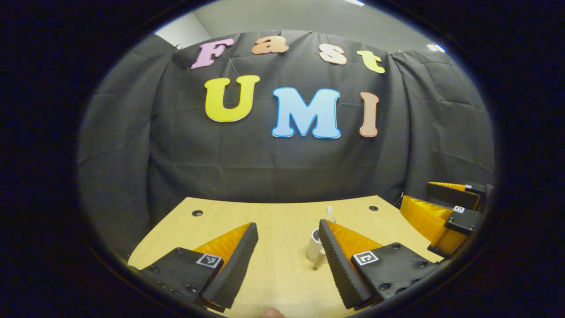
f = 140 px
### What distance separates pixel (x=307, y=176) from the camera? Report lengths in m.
About 0.732 m

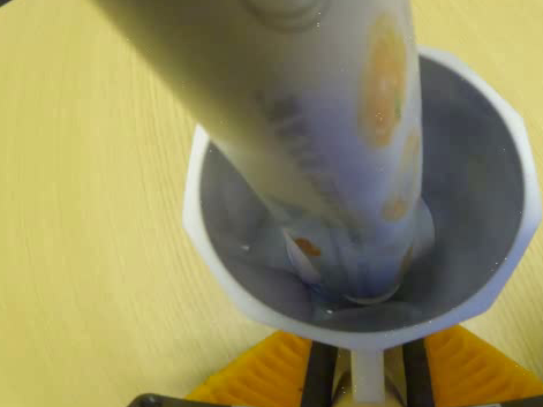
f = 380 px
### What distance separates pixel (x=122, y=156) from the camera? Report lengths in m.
About 0.207 m

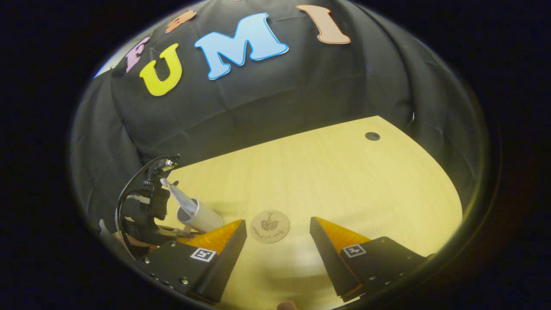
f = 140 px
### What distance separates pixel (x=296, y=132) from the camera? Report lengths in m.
About 0.594 m

